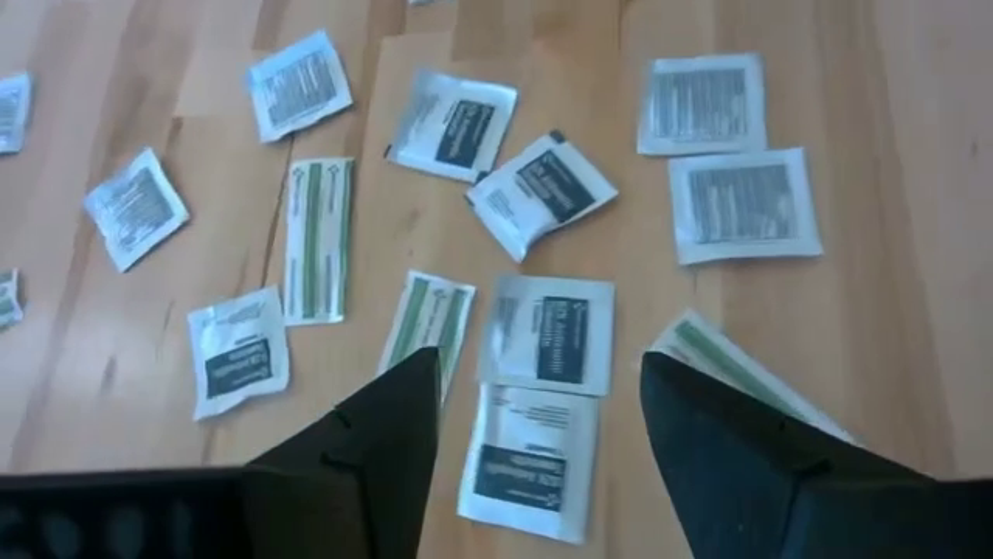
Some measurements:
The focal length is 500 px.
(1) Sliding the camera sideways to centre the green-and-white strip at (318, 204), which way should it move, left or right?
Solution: left
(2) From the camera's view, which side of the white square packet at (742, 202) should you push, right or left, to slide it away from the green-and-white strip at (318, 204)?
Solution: left
